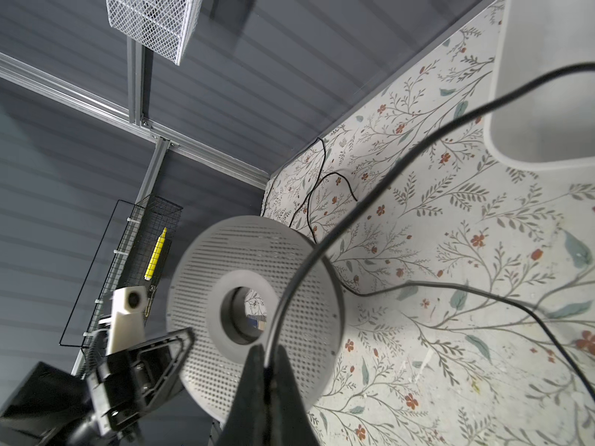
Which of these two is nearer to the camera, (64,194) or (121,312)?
(121,312)

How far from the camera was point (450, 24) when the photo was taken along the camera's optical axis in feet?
1.410

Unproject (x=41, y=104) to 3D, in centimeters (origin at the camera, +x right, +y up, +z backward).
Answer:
(-70.8, 30.8, -60.7)

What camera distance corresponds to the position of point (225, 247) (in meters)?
0.273

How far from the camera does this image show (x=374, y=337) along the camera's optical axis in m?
0.361

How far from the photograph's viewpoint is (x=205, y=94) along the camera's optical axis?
24.14 inches

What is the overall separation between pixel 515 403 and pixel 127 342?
38.5 centimetres

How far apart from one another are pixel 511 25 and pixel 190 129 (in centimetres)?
74.2

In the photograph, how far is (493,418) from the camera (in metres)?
0.243

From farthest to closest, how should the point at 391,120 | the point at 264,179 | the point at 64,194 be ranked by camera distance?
the point at 264,179, the point at 64,194, the point at 391,120

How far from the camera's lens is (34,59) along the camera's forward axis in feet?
1.839

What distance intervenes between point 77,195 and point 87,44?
35.2 centimetres

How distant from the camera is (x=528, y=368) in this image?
9.27 inches

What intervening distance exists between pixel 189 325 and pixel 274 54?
0.491 meters

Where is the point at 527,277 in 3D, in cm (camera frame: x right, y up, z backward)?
(20.5, -4.5, -25.2)

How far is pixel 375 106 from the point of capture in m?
0.504

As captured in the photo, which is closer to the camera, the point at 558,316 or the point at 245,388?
the point at 245,388
